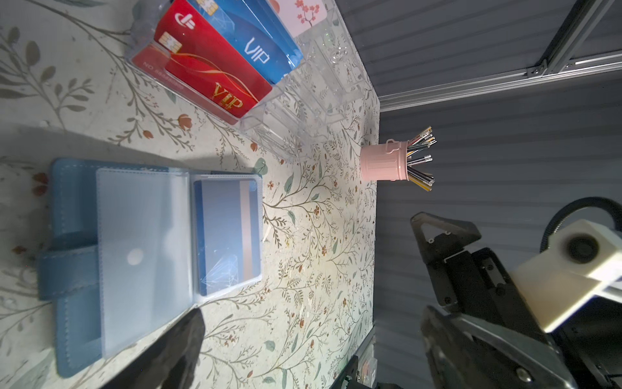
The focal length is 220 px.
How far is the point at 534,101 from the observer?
24.06 inches

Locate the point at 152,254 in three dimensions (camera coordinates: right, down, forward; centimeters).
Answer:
(-10.1, 3.6, 13.9)

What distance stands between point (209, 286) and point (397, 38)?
65.5 centimetres

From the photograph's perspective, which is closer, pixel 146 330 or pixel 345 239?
pixel 146 330

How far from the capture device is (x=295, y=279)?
12.66 inches

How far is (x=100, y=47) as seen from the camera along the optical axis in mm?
133

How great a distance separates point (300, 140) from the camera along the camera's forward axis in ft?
1.079

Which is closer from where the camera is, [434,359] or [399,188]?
[434,359]

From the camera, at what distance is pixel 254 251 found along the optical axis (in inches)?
8.06

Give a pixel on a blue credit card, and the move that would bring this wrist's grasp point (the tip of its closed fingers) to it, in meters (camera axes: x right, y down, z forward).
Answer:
(228, 235), offset (-0.070, -0.018, 0.092)

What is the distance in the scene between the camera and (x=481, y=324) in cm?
14.9

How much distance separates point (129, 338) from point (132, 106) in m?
0.137

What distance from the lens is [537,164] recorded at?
0.593 m

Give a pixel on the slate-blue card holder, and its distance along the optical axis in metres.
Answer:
(75,235), 0.110 metres

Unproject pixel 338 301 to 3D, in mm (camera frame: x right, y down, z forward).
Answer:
(56, 210, 458)

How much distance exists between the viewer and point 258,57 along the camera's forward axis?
0.178m

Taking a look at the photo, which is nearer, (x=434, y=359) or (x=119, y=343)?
(x=434, y=359)

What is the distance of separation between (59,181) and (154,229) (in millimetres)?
49

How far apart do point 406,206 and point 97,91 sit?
76.5 centimetres
